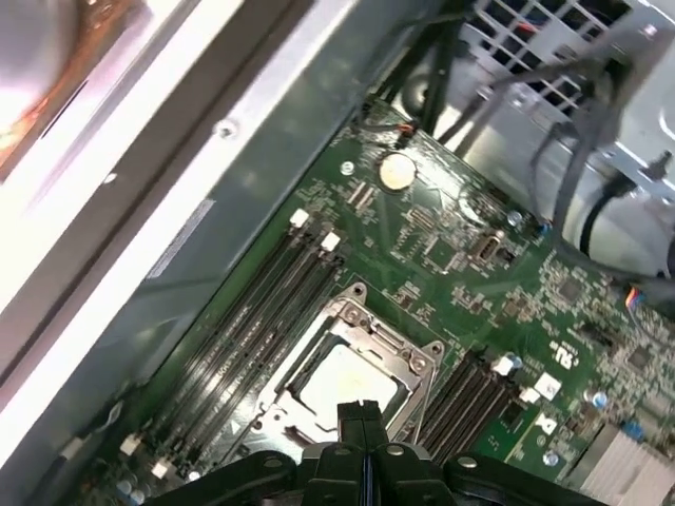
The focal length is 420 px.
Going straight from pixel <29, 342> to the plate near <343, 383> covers 16.7 centimetres.
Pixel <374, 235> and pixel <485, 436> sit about 12.7 centimetres from each other.
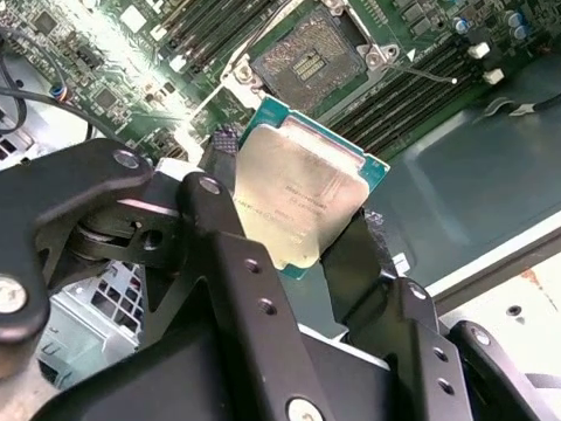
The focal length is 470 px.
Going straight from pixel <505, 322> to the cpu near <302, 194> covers 32.9 centimetres.
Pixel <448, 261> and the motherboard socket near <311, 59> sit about 16.0 centimetres from each other.
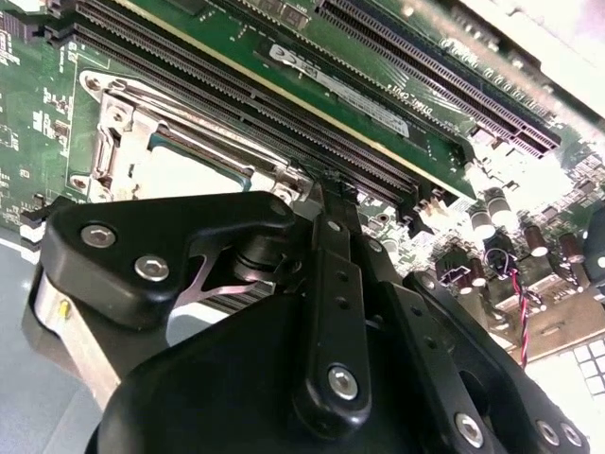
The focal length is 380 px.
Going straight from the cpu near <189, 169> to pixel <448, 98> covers 9.8 centimetres.
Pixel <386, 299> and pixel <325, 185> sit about 6.2 centimetres from each other.
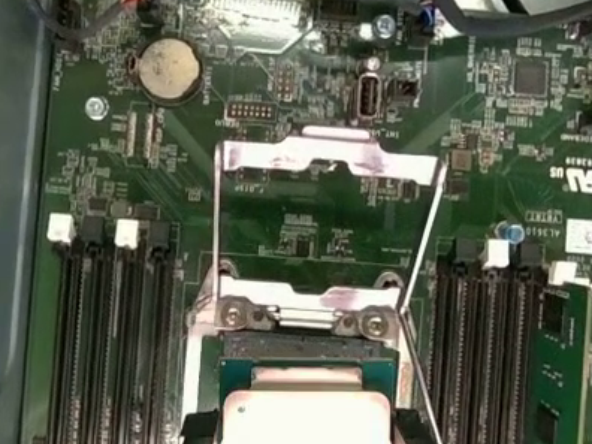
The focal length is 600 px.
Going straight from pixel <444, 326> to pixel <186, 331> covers 8.6 centimetres.
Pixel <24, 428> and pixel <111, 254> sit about 6.4 centimetres from each other.
